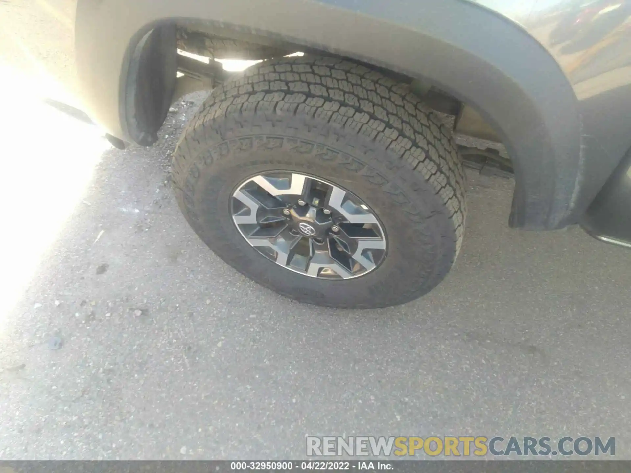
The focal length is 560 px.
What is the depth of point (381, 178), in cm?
131.9
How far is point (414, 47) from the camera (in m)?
1.11
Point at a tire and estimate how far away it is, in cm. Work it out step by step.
Location: (334, 151)
Edge pixels: (195, 118), (462, 224)
Apparent span = sqrt((462 - 195)**2 + (224 - 118)**2) = 287 px
True span ~ 69.5 cm
Depth = focal length * true span / apparent span = 560 * 69.5 / 287 = 135.6 cm
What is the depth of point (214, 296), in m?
1.84
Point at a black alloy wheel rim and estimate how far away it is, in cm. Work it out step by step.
Location: (308, 225)
Edge pixels: (233, 195), (384, 255)
Apparent span = sqrt((384 - 233)**2 + (255 - 195)**2) = 162 px
True span ~ 44.7 cm
Depth = focal length * true span / apparent span = 560 * 44.7 / 162 = 154.5 cm
